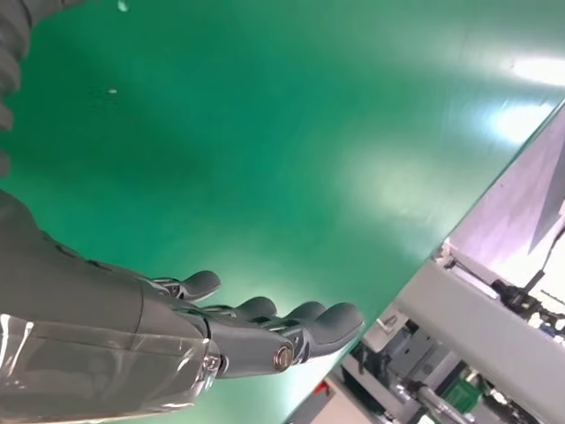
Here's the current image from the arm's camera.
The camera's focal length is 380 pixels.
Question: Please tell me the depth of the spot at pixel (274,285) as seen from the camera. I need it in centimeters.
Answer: about 39.5 cm

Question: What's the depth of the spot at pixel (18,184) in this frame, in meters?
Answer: about 0.191 m

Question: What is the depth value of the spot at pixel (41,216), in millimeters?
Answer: about 208 mm

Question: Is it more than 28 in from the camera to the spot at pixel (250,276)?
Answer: no

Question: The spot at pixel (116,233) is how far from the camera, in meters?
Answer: about 0.244 m

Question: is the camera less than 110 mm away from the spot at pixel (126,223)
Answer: no

